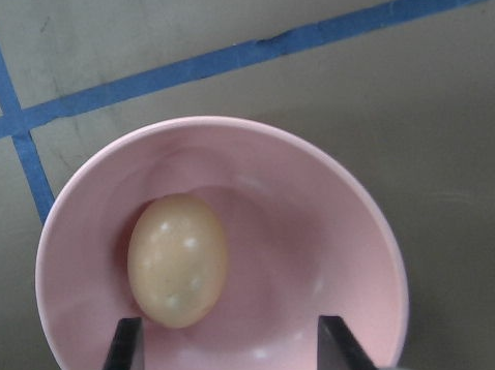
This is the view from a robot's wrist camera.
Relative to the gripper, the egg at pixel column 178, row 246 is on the left.
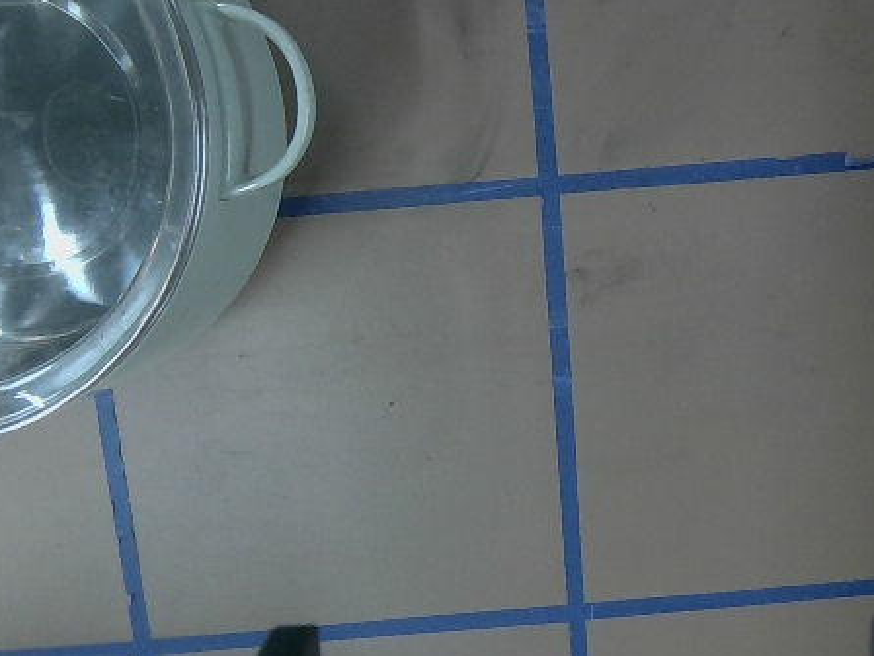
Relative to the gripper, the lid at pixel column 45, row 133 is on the left.
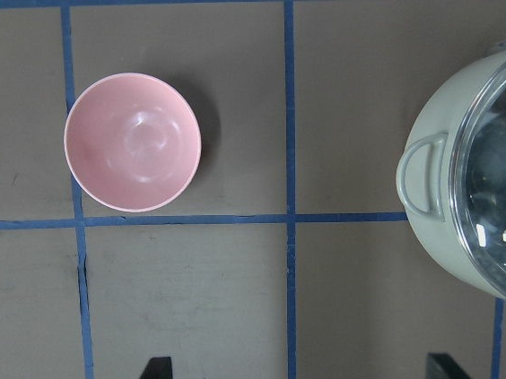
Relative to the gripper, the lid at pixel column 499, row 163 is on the right.
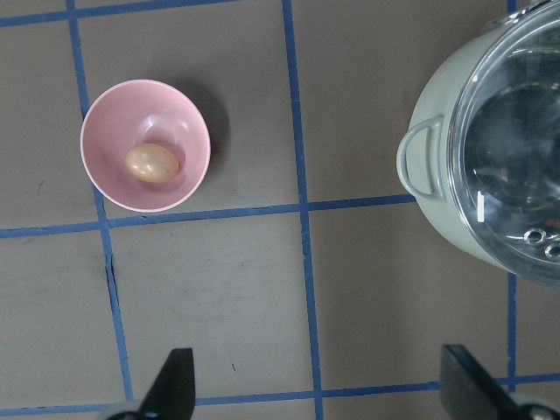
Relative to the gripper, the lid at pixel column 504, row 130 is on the right.
